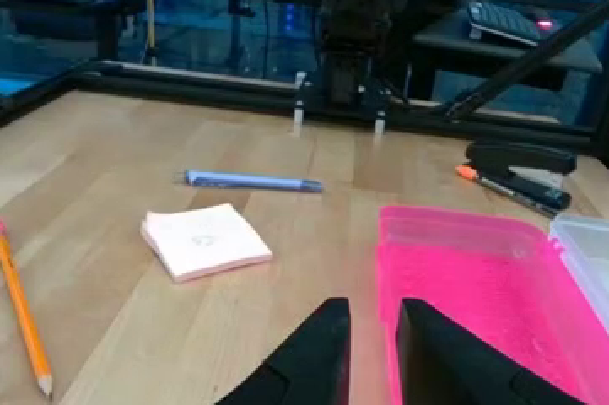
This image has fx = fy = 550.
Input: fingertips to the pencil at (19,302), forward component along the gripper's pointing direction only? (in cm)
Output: Roughly 20 cm
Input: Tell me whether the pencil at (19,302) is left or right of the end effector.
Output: Left
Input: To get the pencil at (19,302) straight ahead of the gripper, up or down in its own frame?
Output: Down
